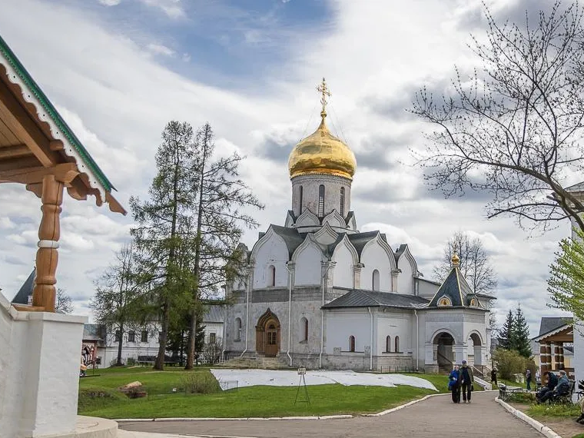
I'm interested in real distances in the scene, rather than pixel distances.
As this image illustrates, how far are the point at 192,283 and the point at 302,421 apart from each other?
56.8ft

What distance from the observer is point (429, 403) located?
20.3 metres

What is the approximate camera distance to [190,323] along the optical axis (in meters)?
34.4

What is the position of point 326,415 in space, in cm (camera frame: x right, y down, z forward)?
(77, 444, 1514)

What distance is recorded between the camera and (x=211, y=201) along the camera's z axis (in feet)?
112

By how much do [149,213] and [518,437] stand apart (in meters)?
23.9

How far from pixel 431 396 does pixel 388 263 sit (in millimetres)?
19095

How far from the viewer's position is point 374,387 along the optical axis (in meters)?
23.6

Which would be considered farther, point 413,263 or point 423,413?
point 413,263

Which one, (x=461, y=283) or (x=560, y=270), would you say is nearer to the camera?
(x=560, y=270)

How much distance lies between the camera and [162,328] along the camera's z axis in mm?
32398

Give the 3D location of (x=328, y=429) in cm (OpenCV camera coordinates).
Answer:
(70, 403, 1283)

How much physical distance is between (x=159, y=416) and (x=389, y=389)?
36.3 feet

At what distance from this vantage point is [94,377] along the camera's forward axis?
1137 inches

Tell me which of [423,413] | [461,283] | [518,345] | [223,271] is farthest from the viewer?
[518,345]

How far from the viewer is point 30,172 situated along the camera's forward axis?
8561 millimetres

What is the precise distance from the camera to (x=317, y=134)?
45.7 meters

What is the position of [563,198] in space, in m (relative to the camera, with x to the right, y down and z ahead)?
(3.89, -0.29, 9.53)

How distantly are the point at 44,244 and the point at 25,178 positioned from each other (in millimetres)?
1214

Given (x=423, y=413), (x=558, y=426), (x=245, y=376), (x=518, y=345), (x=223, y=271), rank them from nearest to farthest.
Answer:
(x=558, y=426)
(x=423, y=413)
(x=245, y=376)
(x=223, y=271)
(x=518, y=345)

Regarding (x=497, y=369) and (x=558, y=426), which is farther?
(x=497, y=369)

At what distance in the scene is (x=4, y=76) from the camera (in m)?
7.48

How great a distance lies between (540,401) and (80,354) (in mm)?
14455
